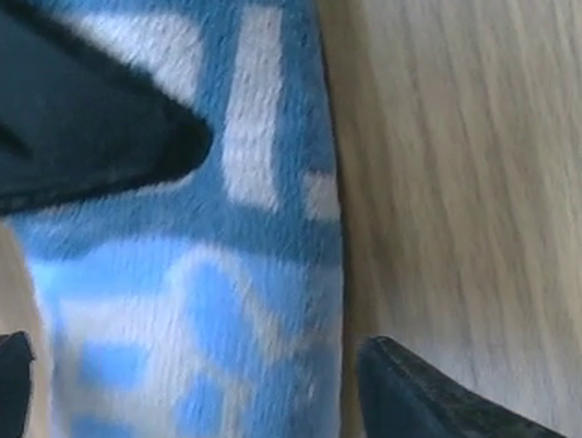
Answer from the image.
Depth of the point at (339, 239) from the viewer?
0.152 meters
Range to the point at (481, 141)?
0.162 meters
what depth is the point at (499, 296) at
0.169 meters
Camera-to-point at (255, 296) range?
0.139 meters
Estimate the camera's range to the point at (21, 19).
0.125 meters
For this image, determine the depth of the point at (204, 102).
0.138 meters
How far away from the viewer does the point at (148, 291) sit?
0.138 meters
